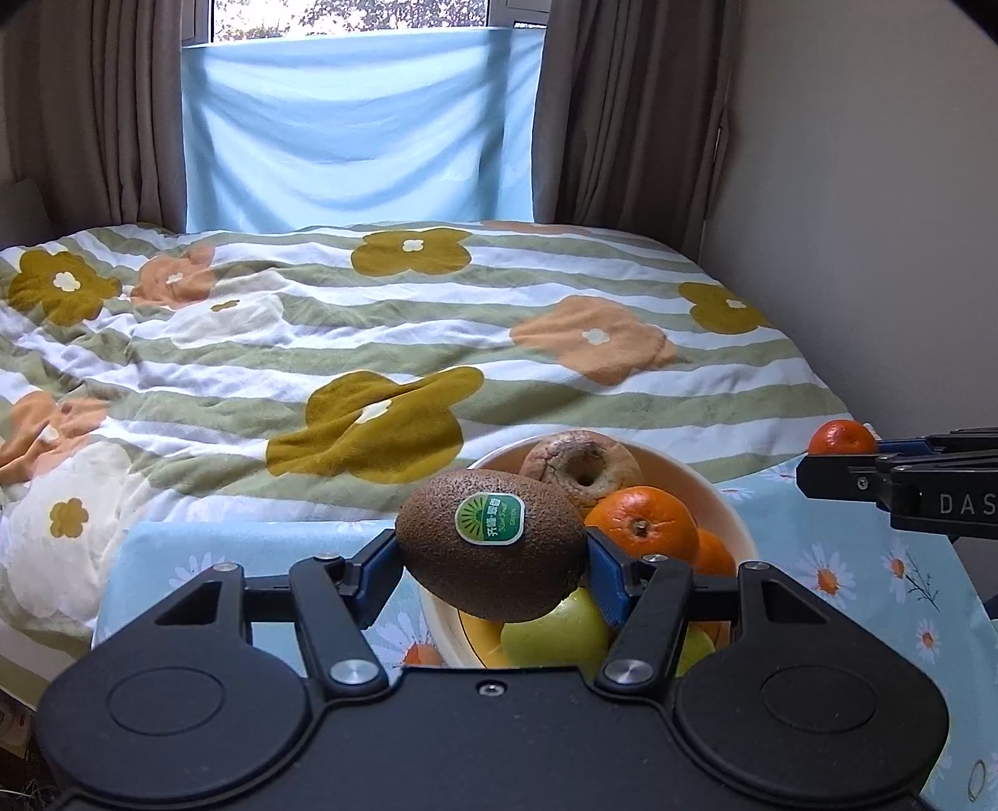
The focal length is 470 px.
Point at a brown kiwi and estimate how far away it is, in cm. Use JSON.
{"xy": [521, 581], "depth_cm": 12.3}
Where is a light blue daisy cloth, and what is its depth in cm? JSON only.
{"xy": [857, 576], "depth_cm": 26.5}
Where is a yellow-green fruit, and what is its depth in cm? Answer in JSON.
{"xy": [573, 634], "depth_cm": 18.6}
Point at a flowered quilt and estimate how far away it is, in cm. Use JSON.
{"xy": [303, 375], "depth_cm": 67.3}
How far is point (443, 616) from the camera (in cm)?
21.5
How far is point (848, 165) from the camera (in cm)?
66.3
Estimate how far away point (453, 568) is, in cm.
12.6
